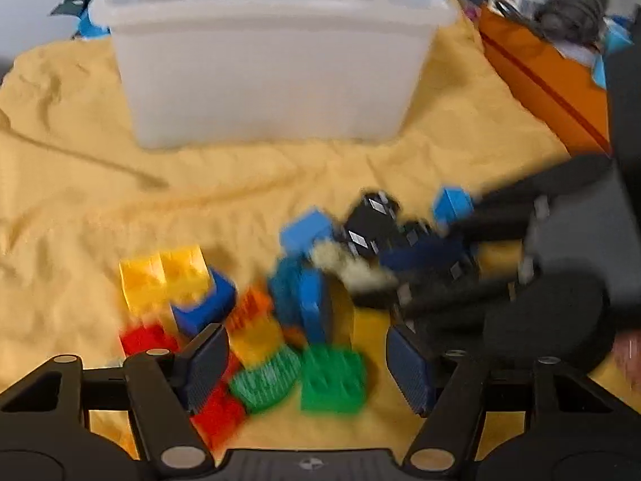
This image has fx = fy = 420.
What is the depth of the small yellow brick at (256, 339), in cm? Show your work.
Physical size ≈ 2.0 cm
Endpoints: (248, 323), (267, 360)
Apparent size = √((267 − 248)² + (360 − 323)²) = 42 px
Depth = focal length × physical size ÷ apparent size = 420 × 2.0 ÷ 42 = 20.0 cm
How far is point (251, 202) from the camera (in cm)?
28.3
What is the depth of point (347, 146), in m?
0.346
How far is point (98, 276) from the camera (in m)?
0.228
